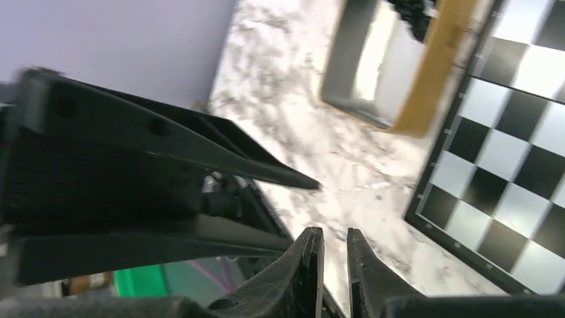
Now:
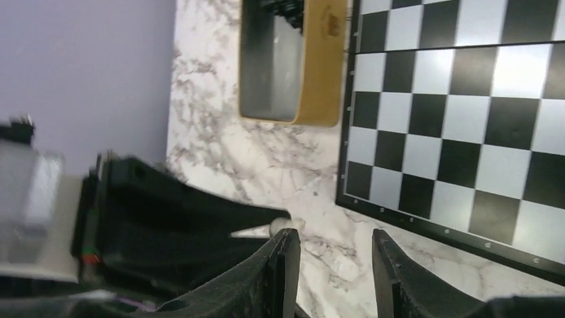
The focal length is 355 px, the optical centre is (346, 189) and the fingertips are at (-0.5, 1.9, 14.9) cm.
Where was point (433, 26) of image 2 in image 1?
out of view
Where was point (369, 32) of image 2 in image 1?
[497, 60]
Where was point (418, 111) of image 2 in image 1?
[532, 165]
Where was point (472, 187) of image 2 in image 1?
out of view
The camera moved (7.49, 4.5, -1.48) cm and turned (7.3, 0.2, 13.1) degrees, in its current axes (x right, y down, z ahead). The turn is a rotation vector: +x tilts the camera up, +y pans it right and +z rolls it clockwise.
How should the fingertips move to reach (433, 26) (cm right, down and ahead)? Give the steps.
Match in image 1: out of view, so can't triangulate
Estimated depth ≈ 25.8 cm
Right of the camera = (x − centre x) × depth ÷ focal length = (433 − 346) × 25.8 ÷ 355 = 6.3 cm
Down from the camera = (y − centre y) × depth ÷ focal length = (26 − 189) × 25.8 ÷ 355 = -11.8 cm
Offset = (right, down, depth) − fingertips = (6.3, -11.8, 25.8) − (-0.5, 1.9, 14.9) = (6.8, -13.7, 10.9) cm
Between the fingers? no
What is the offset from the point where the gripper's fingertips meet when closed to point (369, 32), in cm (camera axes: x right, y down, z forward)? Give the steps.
Match in image 1: (497, 60)
Lens distortion: small
Without the rotation = (497, 60) rotated by (-7.3, -0.2, -13.1) degrees = (463, 80)
Disparity in x = 463 − 369 = 94 px
Pixels from centre = 463 − 346 = 117 px
Depth = (focal length × move right − pixels from centre × move ahead) ÷ disparity = (355 × 7.49 − 117 × (-1.48)) ÷ 94 = (2658.95 − (-173.16)) ÷ 94 = 2832.11 ÷ 94 = 30.1 cm
Right of the camera = (x − centre x) × depth ÷ focal length = (369 − 346) × 30.1 ÷ 355 = 2.0 cm
Down from the camera = (y − centre y) × depth ÷ focal length = (32 − 189) × 30.1 ÷ 355 = -13.3 cm
Offset = (right, down, depth) − fingertips = (2.0, -13.3, 30.1) − (-0.5, 1.9, 14.9) = (2.5, -15.2, 15.2) cm
Between the fingers? no
